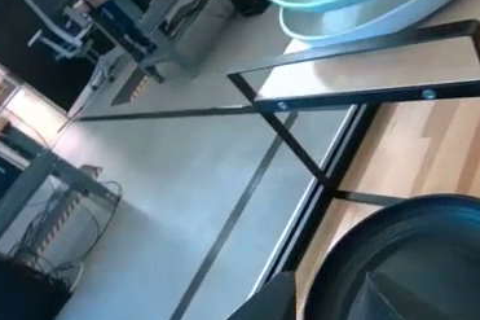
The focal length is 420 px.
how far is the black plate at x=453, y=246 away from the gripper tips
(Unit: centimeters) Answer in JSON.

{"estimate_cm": 25.6}

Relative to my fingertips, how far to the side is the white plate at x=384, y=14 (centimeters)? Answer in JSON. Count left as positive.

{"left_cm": -4.2}

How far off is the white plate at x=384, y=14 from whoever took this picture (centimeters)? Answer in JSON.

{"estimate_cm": 24.9}

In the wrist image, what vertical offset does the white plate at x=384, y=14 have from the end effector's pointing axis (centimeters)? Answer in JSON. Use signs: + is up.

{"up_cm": 8.4}

